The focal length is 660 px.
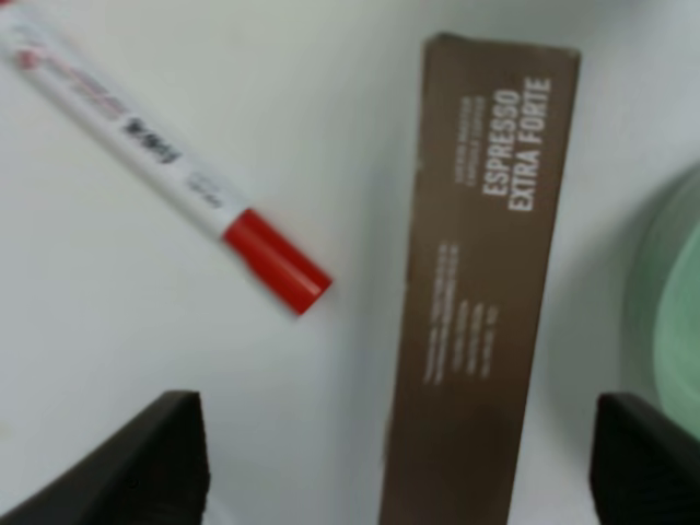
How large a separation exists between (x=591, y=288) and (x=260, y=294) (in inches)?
4.17

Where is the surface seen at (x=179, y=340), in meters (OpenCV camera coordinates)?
(-0.060, 0.025, 0.227)

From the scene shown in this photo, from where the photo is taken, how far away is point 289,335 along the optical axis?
22.4 cm

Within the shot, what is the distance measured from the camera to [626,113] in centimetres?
19.7

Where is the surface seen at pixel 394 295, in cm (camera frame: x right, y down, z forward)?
(1.3, 1.0, 21.6)

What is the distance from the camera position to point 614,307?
0.208 metres

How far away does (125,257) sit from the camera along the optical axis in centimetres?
22.2

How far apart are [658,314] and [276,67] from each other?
0.140 meters

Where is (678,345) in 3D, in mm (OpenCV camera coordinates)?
(100, 24, 206)

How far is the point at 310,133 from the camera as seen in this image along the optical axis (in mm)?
211

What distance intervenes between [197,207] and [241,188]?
0.60 inches

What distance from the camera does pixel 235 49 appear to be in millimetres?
209

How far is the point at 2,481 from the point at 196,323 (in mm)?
92

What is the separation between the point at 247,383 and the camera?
0.229m

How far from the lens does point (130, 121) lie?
20.5cm

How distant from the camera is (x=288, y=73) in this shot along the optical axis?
0.683 feet

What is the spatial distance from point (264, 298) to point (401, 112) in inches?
2.97

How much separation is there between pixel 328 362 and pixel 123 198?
0.283ft
